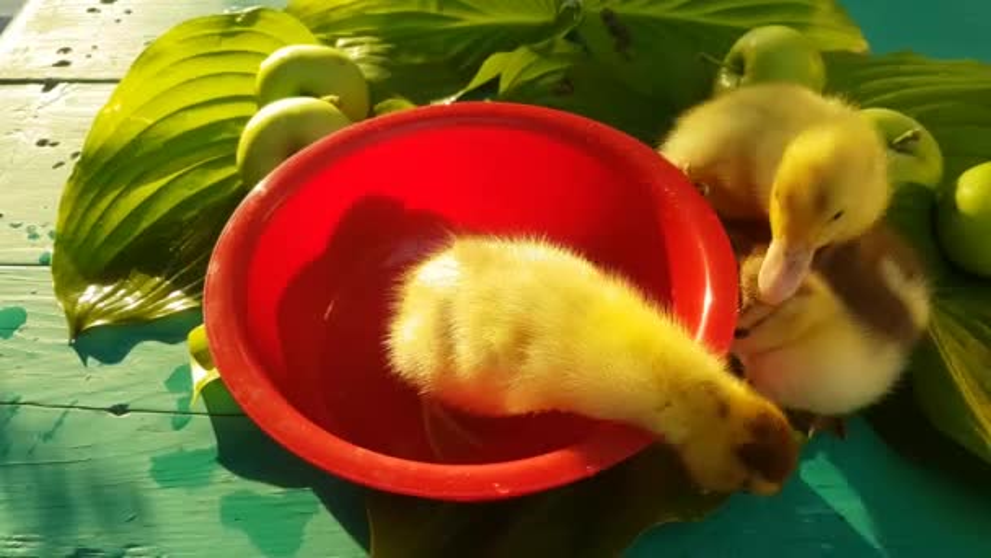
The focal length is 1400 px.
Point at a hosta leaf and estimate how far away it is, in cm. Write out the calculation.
Position in the image: (160, 172)
Endpoints: (75, 335), (242, 12)
Apparent size = sqrt((242 - 75)^2 + (335 - 12)^2) = 364 px
Actual size: about 16.4 cm
Depth = focal length * actual size / apparent size = 1400 * 16.4 / 364 = 63.1 cm
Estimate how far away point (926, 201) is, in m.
0.611
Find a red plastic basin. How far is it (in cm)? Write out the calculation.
Position in the image: (375, 230)
Endpoints: (214, 358), (703, 201)
Apparent size = sqrt((703 - 214)^2 + (358 - 201)^2) = 514 px
Actual size: about 20.6 cm
Depth = focal length * actual size / apparent size = 1400 * 20.6 / 514 = 56.1 cm
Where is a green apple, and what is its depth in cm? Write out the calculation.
Position in the image: (771, 61)
Endpoints: (719, 64), (822, 57)
Apparent size = sqrt((822 - 719)^2 + (64 - 57)^2) = 103 px
Actual size: about 4.7 cm
Depth = focal length * actual size / apparent size = 1400 * 4.7 / 103 = 63.9 cm
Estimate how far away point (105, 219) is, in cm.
61.9
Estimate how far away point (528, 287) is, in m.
0.488
